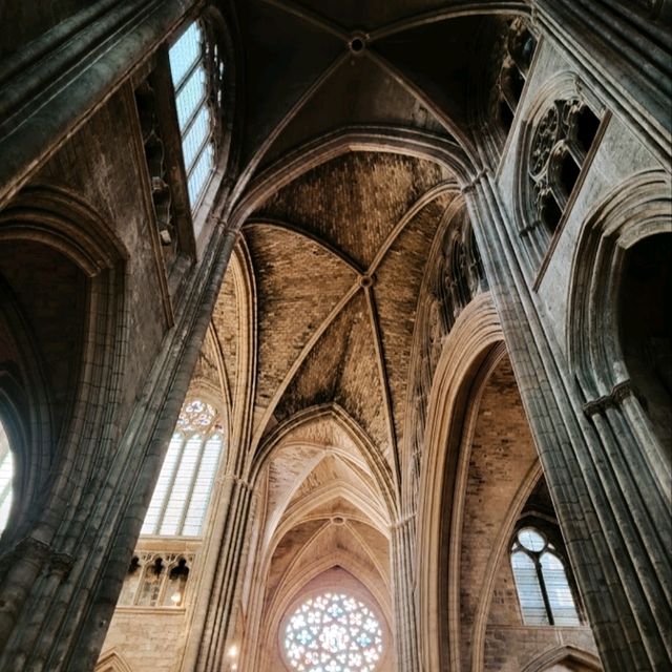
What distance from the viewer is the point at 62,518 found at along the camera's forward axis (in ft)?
14.0

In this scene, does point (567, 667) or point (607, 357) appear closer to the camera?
point (607, 357)

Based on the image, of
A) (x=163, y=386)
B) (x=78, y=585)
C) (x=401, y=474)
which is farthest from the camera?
(x=401, y=474)

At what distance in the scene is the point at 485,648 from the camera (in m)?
10.1

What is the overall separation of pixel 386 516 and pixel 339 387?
138 inches

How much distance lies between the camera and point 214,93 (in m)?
9.17

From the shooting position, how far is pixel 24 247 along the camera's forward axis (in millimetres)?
5164

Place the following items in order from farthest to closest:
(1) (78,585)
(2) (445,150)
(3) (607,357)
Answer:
(2) (445,150) > (3) (607,357) > (1) (78,585)

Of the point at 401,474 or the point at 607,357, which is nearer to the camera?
the point at 607,357

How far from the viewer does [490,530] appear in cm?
1096

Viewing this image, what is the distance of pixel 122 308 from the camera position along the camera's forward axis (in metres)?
5.30

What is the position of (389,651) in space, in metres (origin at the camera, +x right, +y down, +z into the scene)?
(1.61, 9.56, 17.12)

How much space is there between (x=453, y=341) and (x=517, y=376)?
14.4ft

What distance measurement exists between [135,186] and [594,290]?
448 cm

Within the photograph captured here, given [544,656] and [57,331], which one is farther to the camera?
[544,656]

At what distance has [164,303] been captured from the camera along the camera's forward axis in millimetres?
6344

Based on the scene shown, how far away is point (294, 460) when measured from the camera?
16422mm

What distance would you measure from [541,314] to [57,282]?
4.90 metres

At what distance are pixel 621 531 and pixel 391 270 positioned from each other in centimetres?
983

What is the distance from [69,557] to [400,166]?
9792mm

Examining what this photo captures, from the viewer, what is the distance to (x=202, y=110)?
28.8ft

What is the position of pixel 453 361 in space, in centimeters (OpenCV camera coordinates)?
(213, 47, 1028)

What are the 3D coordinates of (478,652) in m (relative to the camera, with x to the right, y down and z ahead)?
(2.46, 5.46, 9.76)
